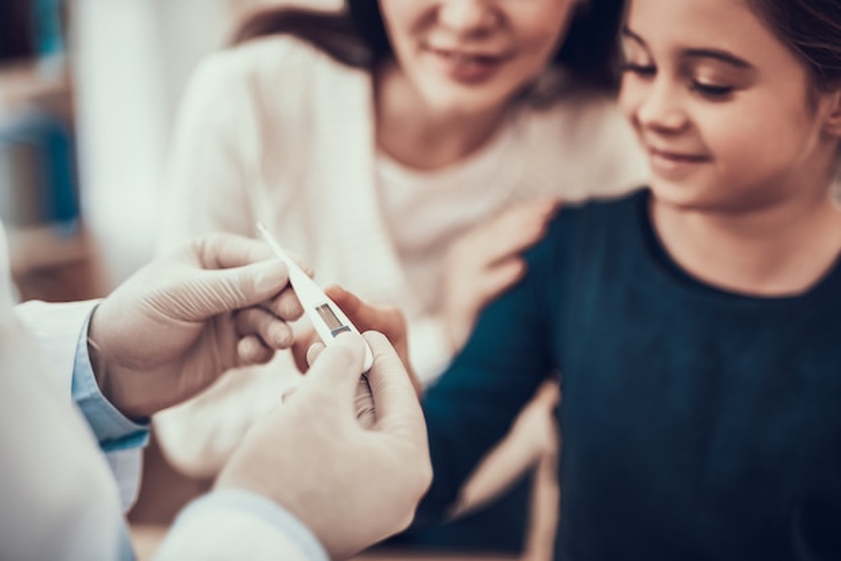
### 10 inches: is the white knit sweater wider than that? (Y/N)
Y

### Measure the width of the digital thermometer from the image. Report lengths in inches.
0.7

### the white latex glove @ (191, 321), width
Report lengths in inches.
3.4

